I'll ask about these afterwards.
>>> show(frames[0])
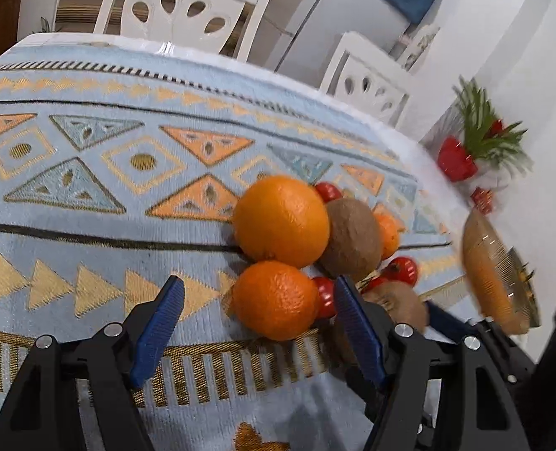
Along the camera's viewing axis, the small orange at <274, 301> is 113 mm out.
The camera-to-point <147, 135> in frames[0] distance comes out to 174 mm.
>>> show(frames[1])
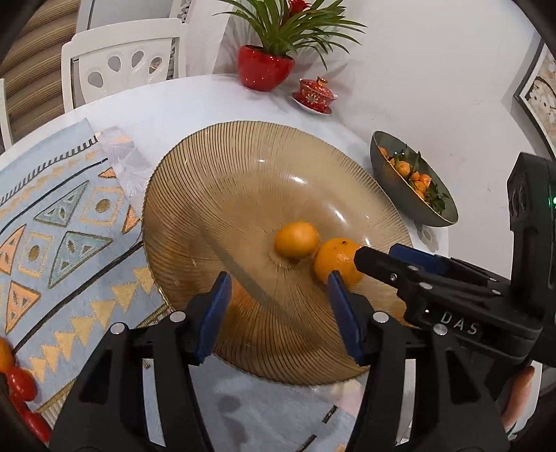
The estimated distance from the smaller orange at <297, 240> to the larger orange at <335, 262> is 42 mm.
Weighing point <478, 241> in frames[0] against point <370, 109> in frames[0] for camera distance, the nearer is point <478, 241> in frames[0].
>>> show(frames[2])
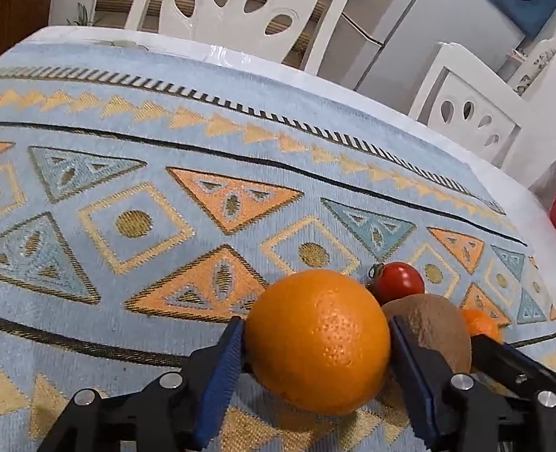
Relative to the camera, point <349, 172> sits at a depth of 237 mm.
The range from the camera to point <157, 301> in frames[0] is 91 mm.
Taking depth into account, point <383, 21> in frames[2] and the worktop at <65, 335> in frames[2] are 1094 mm apart.
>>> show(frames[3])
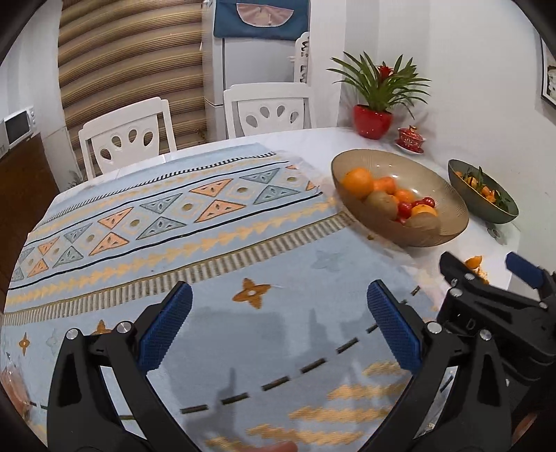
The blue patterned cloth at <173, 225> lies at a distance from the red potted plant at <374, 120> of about 696 mm.
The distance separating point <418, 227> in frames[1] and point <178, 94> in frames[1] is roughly 583 mm.
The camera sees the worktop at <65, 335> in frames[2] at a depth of 100 mm.
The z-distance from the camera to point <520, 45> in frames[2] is 748 mm.
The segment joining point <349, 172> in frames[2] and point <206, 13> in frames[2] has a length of 424 mm.
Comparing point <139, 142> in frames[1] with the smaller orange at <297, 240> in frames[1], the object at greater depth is point <139, 142> in frames[1].
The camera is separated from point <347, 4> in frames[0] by 752 mm.
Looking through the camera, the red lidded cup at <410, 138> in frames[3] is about 581 mm away.
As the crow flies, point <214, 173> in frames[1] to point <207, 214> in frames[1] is 44 mm.
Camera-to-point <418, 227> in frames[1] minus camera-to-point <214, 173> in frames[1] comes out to 170 mm.
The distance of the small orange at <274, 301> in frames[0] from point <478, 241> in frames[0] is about 366 mm.
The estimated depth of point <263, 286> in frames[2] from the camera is 151 mm.
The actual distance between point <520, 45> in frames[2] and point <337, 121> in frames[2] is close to 1118 mm.
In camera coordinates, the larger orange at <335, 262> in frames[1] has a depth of 194 mm.
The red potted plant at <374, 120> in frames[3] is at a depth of 633 mm.
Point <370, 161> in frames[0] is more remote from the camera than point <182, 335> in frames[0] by 230 mm.
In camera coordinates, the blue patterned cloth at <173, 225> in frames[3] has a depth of 307 mm.
